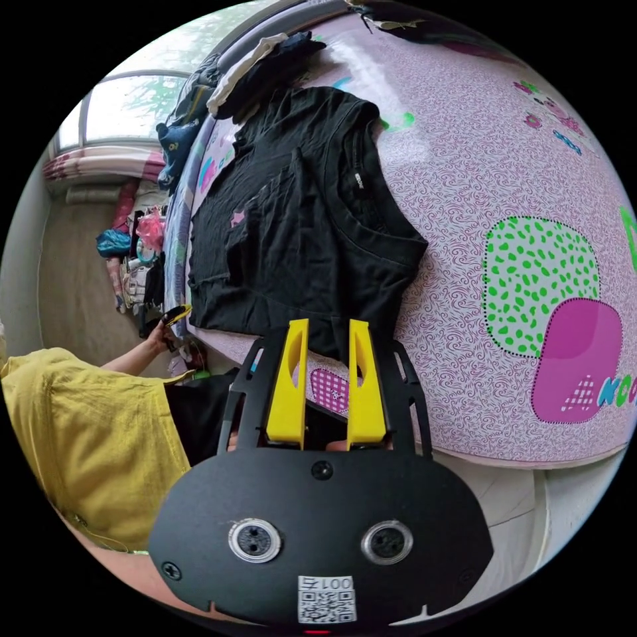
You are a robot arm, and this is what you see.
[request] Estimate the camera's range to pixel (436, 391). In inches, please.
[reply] 6.5in
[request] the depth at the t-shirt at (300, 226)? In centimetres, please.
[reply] 23.1cm
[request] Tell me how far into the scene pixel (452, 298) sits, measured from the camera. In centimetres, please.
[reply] 14.8cm
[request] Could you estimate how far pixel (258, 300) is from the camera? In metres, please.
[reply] 0.324m
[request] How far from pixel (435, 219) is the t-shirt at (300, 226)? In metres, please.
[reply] 0.166m
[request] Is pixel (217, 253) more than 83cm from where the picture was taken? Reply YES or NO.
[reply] NO
